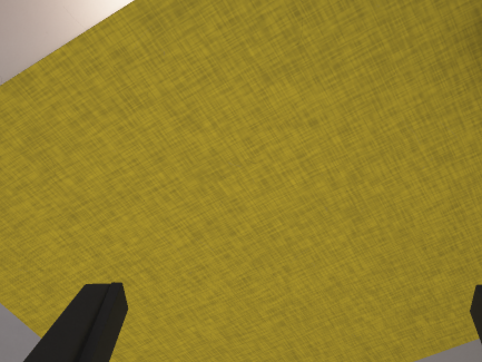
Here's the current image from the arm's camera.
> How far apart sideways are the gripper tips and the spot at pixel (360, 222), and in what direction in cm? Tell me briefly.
It's 4.3 cm to the right.
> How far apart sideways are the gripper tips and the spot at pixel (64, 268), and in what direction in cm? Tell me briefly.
It's 16.3 cm to the left.
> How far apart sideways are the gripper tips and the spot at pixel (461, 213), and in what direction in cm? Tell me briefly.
It's 11.0 cm to the right.
